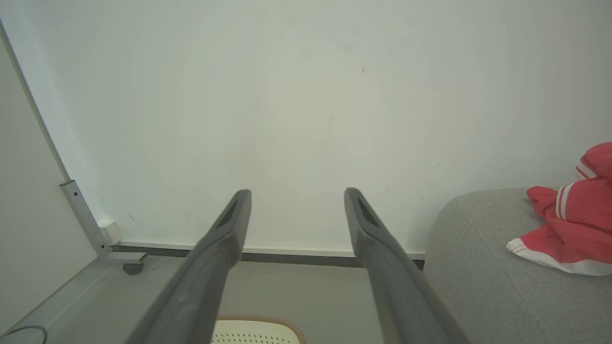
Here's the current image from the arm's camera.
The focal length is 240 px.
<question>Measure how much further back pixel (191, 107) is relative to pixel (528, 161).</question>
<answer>Around 0.111 metres deeper.</answer>
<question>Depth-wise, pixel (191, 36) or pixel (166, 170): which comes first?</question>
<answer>Pixel (191, 36) is in front.</answer>
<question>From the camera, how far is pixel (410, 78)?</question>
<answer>It's about 0.499 metres away.</answer>
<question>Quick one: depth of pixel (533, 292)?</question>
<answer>Depth: 0.258 metres.</answer>
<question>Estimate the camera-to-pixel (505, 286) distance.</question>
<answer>The depth is 0.286 metres.</answer>
